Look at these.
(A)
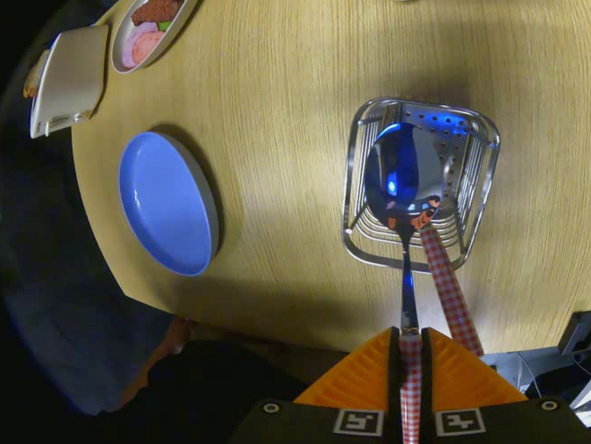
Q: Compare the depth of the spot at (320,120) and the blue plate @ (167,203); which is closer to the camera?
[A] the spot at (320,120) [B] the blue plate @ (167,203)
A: A
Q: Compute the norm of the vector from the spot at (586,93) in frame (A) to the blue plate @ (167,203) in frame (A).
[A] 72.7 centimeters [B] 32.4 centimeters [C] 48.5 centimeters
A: C
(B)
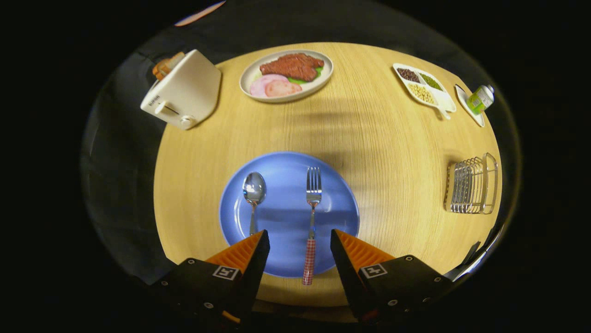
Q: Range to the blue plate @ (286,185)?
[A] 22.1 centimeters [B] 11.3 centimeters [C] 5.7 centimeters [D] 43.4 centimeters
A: A
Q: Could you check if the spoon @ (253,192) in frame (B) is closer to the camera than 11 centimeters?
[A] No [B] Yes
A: A
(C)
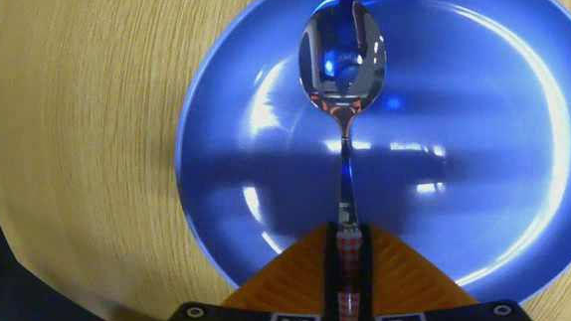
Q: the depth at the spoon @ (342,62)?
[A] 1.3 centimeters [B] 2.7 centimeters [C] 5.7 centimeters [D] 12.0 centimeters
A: D
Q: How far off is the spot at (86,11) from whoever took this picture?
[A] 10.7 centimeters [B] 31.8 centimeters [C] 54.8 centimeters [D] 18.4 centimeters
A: D
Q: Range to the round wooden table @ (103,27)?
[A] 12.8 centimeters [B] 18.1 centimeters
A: B
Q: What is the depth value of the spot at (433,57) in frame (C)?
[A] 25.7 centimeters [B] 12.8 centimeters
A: B
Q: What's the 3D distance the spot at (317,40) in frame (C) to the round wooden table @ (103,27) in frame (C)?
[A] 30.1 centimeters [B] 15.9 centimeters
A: B
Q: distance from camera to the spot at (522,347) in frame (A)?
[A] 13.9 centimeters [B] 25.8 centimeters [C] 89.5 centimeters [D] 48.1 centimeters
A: B
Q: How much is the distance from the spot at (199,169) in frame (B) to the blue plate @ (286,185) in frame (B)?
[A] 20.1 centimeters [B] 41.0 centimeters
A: A
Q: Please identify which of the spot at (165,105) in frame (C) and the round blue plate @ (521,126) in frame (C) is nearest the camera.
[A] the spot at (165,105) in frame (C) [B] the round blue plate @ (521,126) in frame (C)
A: B
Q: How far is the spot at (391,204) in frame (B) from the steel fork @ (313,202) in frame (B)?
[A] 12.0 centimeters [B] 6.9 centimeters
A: A
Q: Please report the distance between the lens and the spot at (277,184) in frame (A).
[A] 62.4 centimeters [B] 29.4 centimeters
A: B
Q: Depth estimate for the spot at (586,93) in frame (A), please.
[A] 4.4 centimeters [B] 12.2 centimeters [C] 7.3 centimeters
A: B
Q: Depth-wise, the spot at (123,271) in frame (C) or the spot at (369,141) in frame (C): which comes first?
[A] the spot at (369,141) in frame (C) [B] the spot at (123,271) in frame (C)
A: A
